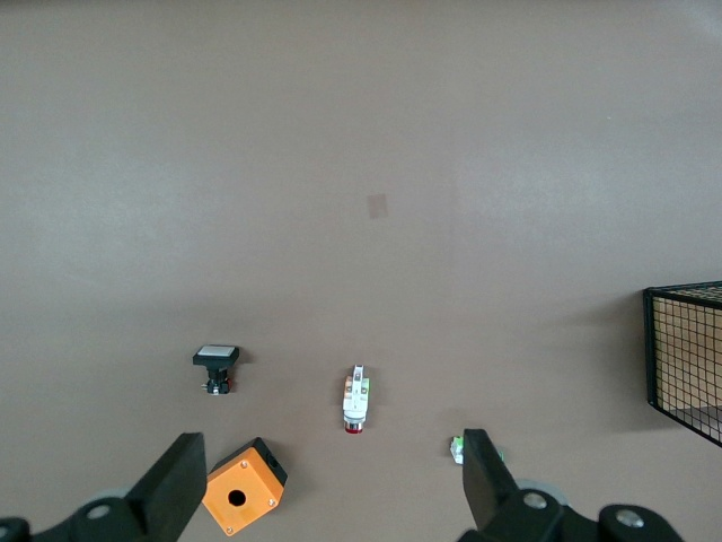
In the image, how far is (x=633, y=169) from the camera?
0.55 meters

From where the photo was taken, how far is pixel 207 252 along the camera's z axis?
1.855 feet

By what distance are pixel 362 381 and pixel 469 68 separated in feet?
1.36

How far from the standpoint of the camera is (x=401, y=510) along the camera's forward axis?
0.59 m

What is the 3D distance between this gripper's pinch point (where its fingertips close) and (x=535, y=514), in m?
0.08

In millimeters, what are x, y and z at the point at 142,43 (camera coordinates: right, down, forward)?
(-278, -291, 543)

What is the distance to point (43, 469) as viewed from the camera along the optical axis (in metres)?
0.59

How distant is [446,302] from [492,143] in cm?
20.8

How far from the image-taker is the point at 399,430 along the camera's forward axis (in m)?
0.58

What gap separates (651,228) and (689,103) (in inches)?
6.29

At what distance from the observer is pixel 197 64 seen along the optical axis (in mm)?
544

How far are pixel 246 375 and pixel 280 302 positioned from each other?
10.9cm

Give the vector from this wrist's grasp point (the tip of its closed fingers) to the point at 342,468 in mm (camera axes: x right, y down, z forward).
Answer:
(-20, 197, 424)

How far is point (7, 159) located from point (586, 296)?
76.7 centimetres

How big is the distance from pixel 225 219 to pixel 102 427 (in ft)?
1.08

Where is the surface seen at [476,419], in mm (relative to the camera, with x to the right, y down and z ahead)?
(149, 191, 579)

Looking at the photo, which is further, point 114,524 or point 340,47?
point 340,47

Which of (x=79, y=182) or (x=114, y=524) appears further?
(x=79, y=182)

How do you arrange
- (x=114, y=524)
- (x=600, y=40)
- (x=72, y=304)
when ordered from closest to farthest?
1. (x=114, y=524)
2. (x=600, y=40)
3. (x=72, y=304)

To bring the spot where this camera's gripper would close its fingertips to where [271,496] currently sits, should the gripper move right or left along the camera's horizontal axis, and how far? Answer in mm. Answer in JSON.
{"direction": "left", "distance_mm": 102}

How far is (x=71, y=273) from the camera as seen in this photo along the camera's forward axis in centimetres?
57.0

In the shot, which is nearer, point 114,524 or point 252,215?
point 114,524

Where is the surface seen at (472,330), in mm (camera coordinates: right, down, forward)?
(140, 71, 569)

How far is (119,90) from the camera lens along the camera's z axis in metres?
0.55

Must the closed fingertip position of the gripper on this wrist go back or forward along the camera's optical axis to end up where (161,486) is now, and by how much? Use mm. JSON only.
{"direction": "back", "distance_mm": 47}

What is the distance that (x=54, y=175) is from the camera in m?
0.56

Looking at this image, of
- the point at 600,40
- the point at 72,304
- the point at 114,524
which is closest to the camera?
the point at 114,524
